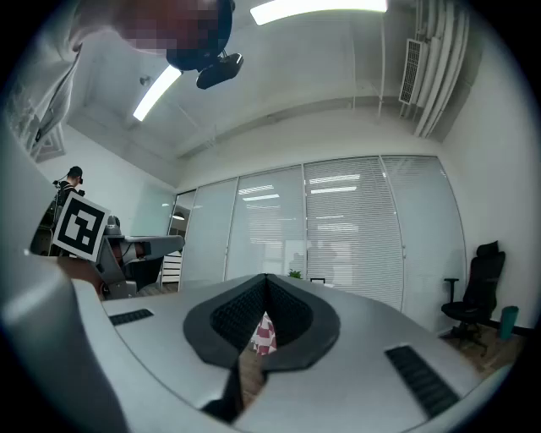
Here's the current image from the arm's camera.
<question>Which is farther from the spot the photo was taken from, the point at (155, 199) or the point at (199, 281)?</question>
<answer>the point at (155, 199)</answer>
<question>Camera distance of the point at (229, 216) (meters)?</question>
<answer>1.96 metres</answer>
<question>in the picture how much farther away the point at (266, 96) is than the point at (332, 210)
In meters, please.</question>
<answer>0.30 metres</answer>
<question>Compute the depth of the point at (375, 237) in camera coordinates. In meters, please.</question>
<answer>1.14 metres</answer>
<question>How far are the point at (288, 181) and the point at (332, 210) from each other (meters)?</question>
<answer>0.72 metres</answer>
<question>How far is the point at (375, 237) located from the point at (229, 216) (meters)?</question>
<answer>1.97 metres</answer>
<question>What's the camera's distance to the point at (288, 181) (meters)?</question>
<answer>1.77 metres</answer>
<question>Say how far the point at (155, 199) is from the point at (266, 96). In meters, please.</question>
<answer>3.29 metres</answer>
